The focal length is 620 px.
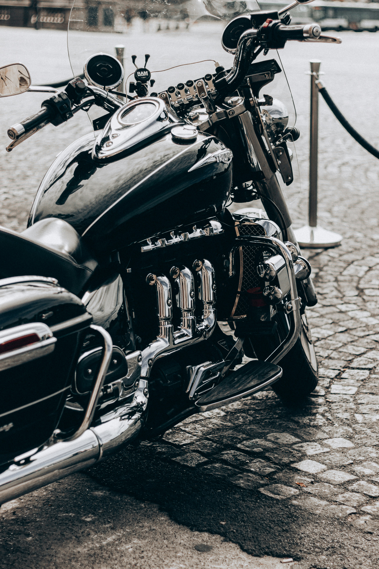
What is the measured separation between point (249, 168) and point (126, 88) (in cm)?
59

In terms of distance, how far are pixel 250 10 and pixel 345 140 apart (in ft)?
18.0

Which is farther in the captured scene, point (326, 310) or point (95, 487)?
point (326, 310)

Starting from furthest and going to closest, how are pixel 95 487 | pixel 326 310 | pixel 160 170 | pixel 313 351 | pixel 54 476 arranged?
pixel 326 310, pixel 313 351, pixel 95 487, pixel 160 170, pixel 54 476

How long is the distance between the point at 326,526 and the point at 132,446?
0.86 metres

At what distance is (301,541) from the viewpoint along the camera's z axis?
80.0 inches

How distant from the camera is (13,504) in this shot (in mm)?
2246

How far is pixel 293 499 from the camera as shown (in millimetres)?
2240

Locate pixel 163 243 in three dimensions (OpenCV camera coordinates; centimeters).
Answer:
(-9, -14, 206)

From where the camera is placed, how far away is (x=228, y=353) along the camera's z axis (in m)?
2.38

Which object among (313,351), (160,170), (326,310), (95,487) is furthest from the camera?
(326,310)

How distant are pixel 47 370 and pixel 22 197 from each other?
14.6 feet

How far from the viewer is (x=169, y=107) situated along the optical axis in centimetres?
226

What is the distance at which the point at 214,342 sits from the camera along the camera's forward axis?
237 centimetres

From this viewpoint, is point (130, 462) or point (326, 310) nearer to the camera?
point (130, 462)

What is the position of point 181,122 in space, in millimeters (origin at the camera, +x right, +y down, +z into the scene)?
(-27, -560, 2152)

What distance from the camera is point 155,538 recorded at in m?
2.06

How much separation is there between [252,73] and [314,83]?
2.46 m

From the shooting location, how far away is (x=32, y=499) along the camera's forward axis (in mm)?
2277

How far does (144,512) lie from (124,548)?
7.2 inches

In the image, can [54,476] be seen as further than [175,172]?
No

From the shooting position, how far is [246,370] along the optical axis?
7.77 feet

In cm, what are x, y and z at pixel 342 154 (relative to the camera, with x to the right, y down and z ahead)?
(178, -152, 724)
